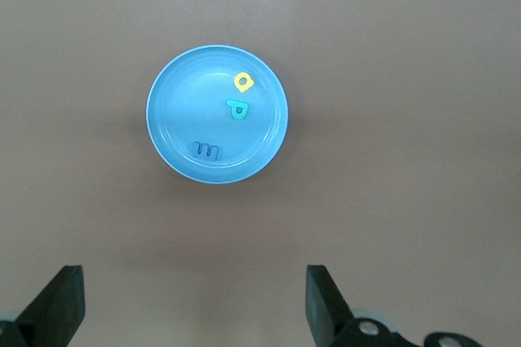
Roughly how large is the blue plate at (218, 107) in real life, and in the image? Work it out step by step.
Actual size ≈ 19.6 cm
Edge pixels: (146, 114), (287, 114)
Apparent size = 287 - 146 = 141 px
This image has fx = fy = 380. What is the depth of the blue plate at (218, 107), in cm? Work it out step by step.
Depth = focal length * actual size / apparent size = 380 * 19.6 / 141 = 52.8 cm
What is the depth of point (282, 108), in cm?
52.3
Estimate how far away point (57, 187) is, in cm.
58.0
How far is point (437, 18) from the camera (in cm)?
51.5
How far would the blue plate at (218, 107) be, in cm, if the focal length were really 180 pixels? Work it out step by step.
Depth = focal length * actual size / apparent size = 180 * 19.6 / 141 = 25.0 cm
